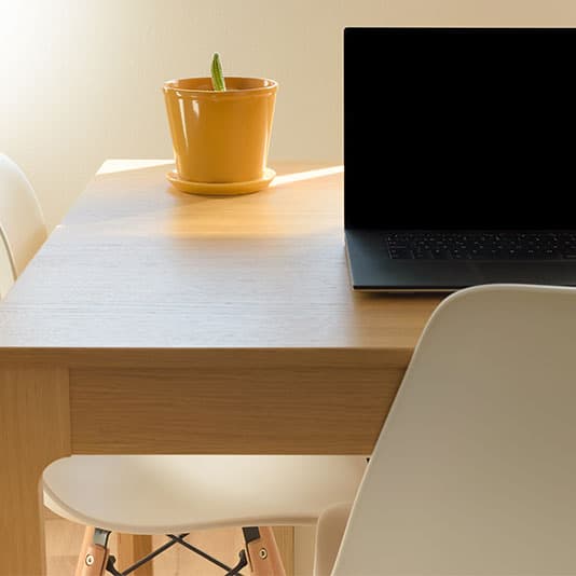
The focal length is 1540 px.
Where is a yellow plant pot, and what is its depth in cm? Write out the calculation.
Location: (220, 128)
Endpoints: (200, 182), (240, 78)
Size in the image = √((240 - 200)² + (182 - 78)²) = 111 px
Physical size ≈ 13.7 cm
Distance = focal length × physical size / size in the image = 1540 × 13.7 / 111 = 190.1 cm
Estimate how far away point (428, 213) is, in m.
1.747
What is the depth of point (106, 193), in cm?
192.5
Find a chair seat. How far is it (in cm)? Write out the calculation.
Location: (199, 490)
Endpoints: (45, 494), (358, 483)
Size in the image = √((358 - 45)² + (494 - 483)²) = 313 px
Physical size ≈ 36.4 cm
Distance = focal length × physical size / size in the image = 1540 × 36.4 / 313 = 179.1 cm
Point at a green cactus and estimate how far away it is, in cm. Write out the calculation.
Location: (218, 73)
Endpoints: (215, 52), (220, 91)
Size in the image = √((220 - 215)² + (91 - 52)²) = 39 px
Physical size ≈ 4.9 cm
Distance = focal length × physical size / size in the image = 1540 × 4.9 / 39 = 193.5 cm
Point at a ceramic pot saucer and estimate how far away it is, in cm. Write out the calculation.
Location: (221, 187)
Endpoints: (174, 186), (271, 181)
Size in the image = √((271 - 174)² + (186 - 181)²) = 97 px
Physical size ≈ 12.0 cm
Distance = focal length × physical size / size in the image = 1540 × 12.0 / 97 = 190.5 cm
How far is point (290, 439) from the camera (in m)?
1.452
